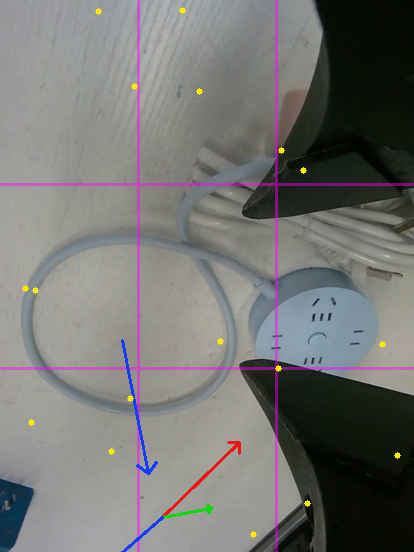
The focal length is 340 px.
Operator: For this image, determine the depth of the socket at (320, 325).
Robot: 263 mm.
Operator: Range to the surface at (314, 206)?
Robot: 127 mm.
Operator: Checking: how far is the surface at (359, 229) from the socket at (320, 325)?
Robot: 83 mm.
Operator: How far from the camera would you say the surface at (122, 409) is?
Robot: 334 mm.
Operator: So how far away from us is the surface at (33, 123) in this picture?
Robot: 205 mm.
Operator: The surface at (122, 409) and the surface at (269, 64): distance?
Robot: 316 mm.
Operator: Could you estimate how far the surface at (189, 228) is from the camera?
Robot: 246 mm.
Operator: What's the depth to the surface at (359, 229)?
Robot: 219 mm.
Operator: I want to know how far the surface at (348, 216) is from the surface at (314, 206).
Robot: 113 mm.
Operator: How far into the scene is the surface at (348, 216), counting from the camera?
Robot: 226 mm.
